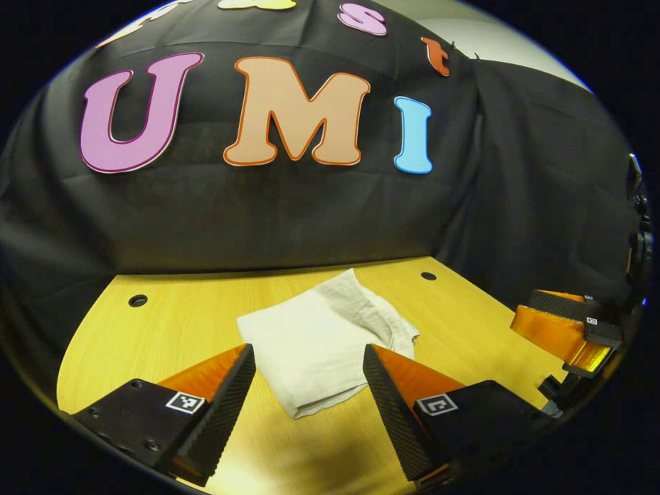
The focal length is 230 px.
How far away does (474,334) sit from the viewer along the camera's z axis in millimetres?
427

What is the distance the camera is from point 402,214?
612 millimetres

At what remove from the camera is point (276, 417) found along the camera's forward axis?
0.761 feet

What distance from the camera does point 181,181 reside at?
36.1 cm

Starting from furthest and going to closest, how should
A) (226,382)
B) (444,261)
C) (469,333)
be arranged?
(444,261) → (469,333) → (226,382)

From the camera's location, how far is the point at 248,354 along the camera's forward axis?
124 millimetres

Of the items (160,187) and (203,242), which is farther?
(203,242)

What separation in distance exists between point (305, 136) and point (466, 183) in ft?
1.899

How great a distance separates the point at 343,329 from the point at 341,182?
0.354m

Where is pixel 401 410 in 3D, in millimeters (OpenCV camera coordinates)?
(32, 78, 69)

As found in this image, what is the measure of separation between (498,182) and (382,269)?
1.817 ft

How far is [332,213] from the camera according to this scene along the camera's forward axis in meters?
0.533

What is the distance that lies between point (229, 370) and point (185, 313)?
39.7cm

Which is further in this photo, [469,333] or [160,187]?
[469,333]

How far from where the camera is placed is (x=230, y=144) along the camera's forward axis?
0.362 metres

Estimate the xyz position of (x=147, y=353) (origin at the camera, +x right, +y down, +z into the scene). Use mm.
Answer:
(-323, 218, 265)

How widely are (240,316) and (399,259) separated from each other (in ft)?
1.760

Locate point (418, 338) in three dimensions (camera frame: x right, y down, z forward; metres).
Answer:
(0.189, 0.213, 0.417)

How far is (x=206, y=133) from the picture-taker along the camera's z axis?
0.330 metres

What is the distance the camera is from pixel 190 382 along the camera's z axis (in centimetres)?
7.8

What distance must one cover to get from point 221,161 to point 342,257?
1.334ft

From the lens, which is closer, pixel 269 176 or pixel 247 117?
pixel 247 117

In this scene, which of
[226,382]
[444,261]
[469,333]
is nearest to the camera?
[226,382]
